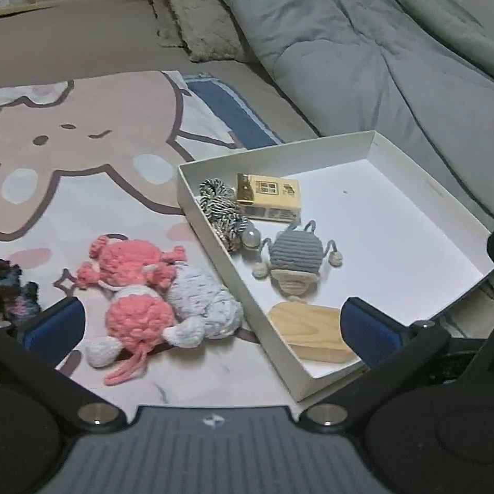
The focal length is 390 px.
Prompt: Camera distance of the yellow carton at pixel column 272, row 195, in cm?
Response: 42.8 centimeters.

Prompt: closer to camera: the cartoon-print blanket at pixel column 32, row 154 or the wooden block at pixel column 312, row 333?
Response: The wooden block.

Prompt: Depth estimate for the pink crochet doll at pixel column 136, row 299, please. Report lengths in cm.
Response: 29.1 centimeters.

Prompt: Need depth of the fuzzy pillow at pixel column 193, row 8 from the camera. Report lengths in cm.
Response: 80.5 centimeters.

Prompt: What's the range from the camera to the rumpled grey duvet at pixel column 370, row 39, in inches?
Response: 25.9 inches.

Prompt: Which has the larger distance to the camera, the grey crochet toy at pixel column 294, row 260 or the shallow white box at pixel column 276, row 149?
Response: The shallow white box.

